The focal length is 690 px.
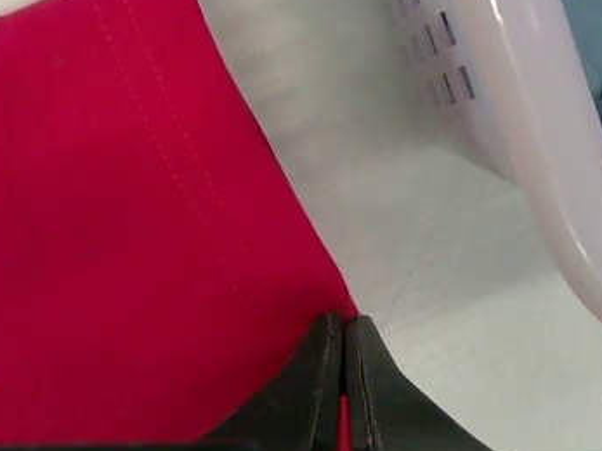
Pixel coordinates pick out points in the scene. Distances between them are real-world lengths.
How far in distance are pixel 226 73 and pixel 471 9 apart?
102mm

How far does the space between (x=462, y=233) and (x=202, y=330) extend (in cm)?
8.2

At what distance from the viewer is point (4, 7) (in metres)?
0.169

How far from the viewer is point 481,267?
204 millimetres

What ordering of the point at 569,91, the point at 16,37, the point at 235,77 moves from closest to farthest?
1. the point at 569,91
2. the point at 16,37
3. the point at 235,77

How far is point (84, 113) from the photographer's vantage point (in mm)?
166

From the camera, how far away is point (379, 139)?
0.194 meters

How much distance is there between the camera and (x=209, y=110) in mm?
174

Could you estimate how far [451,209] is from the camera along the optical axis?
0.201m

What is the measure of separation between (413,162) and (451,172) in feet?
0.042

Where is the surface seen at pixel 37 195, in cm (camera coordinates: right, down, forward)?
(-6.1, -0.7, 16.4)

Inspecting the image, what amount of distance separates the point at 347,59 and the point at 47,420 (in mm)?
121

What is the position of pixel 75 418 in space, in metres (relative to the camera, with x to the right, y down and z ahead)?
(-0.055, 0.047, 0.168)

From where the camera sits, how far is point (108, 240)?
0.553 ft

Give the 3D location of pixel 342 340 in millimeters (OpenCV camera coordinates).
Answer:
(8, 22, 127)

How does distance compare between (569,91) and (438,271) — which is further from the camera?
(438,271)

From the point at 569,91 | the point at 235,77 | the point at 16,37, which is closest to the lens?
the point at 569,91

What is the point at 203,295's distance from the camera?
0.173 m

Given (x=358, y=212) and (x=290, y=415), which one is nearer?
(x=290, y=415)

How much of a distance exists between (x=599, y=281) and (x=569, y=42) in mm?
31

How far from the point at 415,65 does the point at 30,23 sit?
0.296ft

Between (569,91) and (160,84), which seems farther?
(160,84)

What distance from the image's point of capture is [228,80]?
0.176 metres
